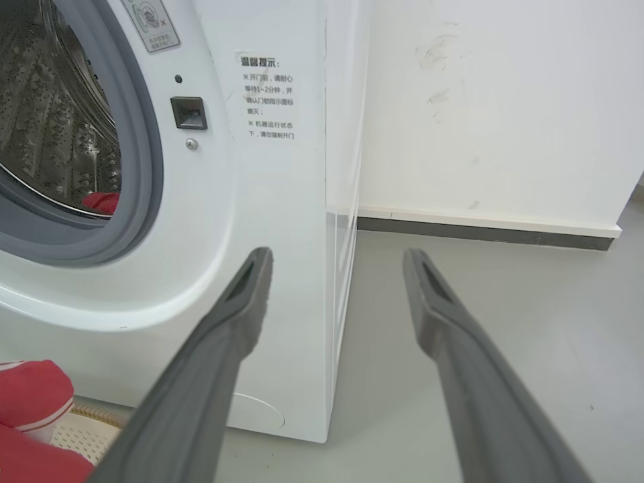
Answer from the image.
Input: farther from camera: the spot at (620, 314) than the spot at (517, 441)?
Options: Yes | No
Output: Yes
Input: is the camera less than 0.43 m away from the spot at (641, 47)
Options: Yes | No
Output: No
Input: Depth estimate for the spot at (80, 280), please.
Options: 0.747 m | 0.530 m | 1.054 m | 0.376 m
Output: 0.376 m
